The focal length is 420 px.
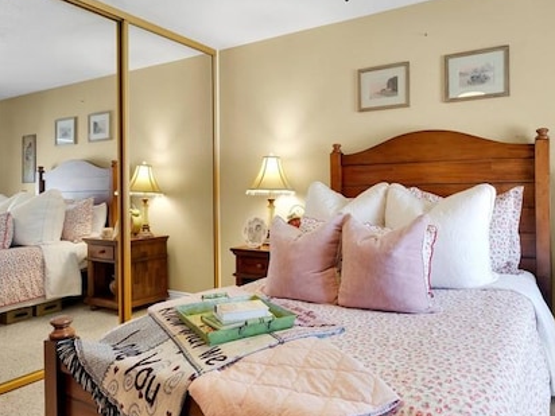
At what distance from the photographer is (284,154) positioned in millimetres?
3617

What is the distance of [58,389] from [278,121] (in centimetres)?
271

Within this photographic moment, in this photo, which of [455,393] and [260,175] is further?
[260,175]

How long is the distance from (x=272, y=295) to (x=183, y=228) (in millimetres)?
2039

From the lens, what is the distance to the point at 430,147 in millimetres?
2798

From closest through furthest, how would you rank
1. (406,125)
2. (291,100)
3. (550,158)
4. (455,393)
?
(455,393) → (550,158) → (406,125) → (291,100)

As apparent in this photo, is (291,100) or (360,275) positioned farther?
(291,100)

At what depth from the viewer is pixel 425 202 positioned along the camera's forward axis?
2.44 metres

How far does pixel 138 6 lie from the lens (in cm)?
313

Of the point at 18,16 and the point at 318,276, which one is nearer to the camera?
the point at 318,276

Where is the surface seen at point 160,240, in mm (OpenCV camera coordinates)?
(-1003, 280, 3669)

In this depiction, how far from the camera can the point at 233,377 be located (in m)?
1.08

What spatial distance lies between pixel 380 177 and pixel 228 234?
166 centimetres

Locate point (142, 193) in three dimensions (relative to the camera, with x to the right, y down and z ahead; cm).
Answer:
(-110, -12, 345)

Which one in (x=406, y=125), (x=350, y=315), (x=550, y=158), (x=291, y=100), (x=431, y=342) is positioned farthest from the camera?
(x=291, y=100)

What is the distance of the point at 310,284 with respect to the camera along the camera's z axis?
6.28 feet

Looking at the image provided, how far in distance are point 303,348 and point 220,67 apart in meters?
3.38

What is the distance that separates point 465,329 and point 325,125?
2262 mm

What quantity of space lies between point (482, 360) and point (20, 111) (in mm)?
2951

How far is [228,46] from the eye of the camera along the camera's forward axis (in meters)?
3.93

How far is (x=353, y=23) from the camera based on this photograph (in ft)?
10.6

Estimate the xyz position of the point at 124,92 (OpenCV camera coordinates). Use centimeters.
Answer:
(-115, -88, 322)

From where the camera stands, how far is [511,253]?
91.8 inches
